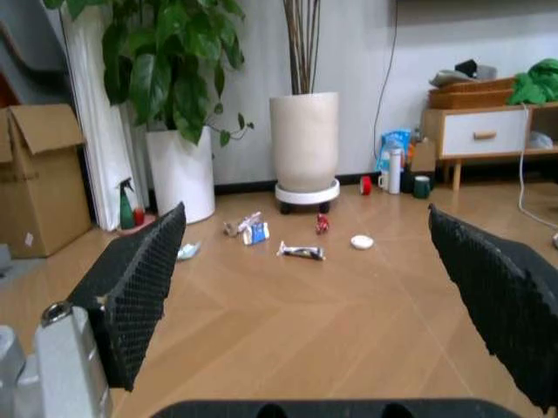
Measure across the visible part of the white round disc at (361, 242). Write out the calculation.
Real size ≈ 9.5 cm
Edge pixels: (350, 242), (373, 242)
Size in pixels = 373 − 350 = 23 px
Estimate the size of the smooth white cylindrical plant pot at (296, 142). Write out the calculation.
Real size ≈ 36.5 cm
Edge pixels: (272, 142), (337, 142)
Size in pixels = 337 − 272 = 65 px
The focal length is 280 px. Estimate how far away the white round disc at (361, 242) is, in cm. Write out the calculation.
Distance from the camera = focal length × real size ÷ size in pixels = 280 × 9.5 ÷ 23 = 115.7 cm
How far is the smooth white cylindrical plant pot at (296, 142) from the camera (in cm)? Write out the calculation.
Distance from the camera = focal length × real size ÷ size in pixels = 280 × 36.5 ÷ 65 = 157.2 cm
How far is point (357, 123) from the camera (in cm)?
199.2
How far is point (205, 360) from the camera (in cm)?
75.6
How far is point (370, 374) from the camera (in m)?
0.684
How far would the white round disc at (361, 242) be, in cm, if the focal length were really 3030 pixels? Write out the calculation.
Distance from the camera = focal length × real size ÷ size in pixels = 3030 × 9.5 ÷ 23 = 1251.5 cm
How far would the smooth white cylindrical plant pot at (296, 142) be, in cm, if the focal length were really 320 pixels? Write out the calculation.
Distance from the camera = focal length × real size ÷ size in pixels = 320 × 36.5 ÷ 65 = 179.7 cm
